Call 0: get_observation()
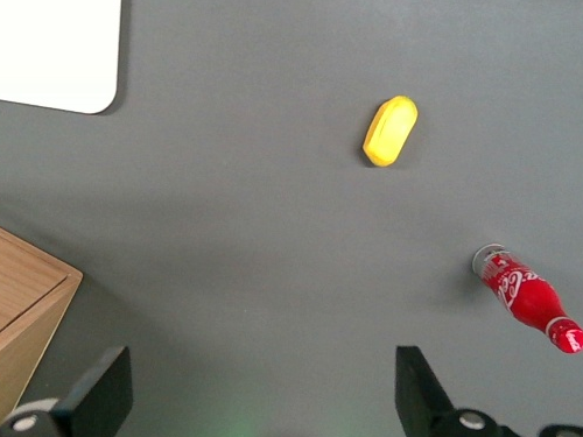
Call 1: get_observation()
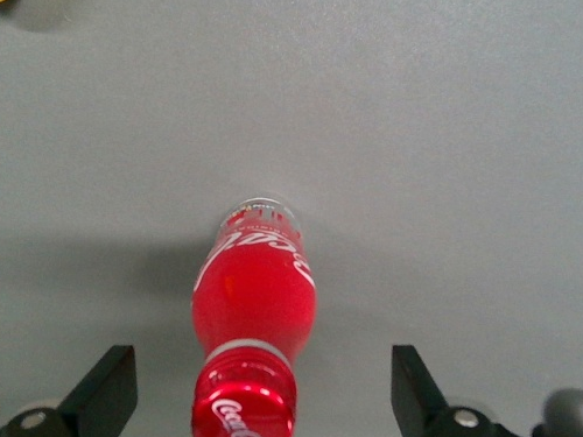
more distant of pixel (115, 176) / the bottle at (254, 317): Pixel (115, 176).
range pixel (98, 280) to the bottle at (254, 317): 18.6 cm.
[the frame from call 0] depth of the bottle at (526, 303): 47.0 cm.
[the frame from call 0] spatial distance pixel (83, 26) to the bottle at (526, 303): 57.5 cm.
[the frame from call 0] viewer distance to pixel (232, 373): 64.5 cm.
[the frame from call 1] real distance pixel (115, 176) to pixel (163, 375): 13.9 cm.
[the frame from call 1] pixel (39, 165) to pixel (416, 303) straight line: 26.0 cm.
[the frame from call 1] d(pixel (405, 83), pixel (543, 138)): 10.0 cm.
